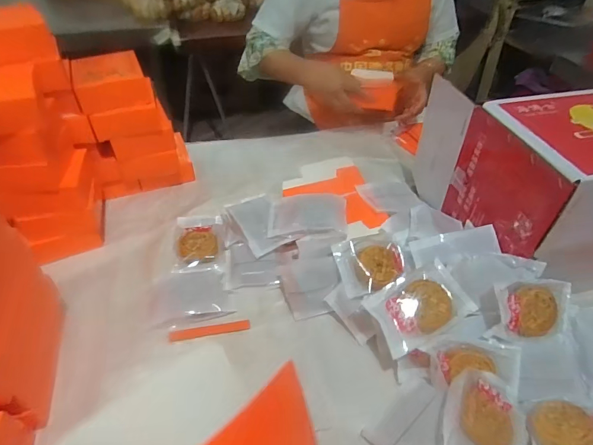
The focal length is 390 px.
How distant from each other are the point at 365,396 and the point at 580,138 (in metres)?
0.441

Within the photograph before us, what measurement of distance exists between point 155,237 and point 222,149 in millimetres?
339

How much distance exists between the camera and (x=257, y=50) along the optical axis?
99.6 centimetres

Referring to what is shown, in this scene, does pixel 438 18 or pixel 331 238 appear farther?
pixel 438 18

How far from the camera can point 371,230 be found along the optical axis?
26.85 inches

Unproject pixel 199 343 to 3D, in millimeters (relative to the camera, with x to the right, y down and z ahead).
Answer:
(-139, 174, 562)

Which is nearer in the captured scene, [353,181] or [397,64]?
[353,181]

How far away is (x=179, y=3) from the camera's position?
1.605 meters

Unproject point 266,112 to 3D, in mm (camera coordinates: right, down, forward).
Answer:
(-169, -622, 2215)

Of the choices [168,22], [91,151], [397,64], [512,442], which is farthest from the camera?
[168,22]

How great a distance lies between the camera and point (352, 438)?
491mm

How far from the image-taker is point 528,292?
0.531 m

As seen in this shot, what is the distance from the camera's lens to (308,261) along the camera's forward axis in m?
0.623

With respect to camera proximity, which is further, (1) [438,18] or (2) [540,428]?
(1) [438,18]

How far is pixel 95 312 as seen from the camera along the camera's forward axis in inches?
23.56

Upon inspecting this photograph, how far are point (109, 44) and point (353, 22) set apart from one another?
121.7 centimetres

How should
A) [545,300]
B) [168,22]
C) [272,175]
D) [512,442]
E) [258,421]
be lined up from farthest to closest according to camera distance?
[168,22] > [272,175] > [545,300] > [512,442] > [258,421]

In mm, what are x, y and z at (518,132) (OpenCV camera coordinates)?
(297, -121, 524)

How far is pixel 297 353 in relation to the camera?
0.557 meters

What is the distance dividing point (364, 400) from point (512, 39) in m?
2.115

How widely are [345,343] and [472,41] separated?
2.162m

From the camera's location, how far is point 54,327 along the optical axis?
1.804 feet

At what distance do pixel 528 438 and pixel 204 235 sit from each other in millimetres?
557
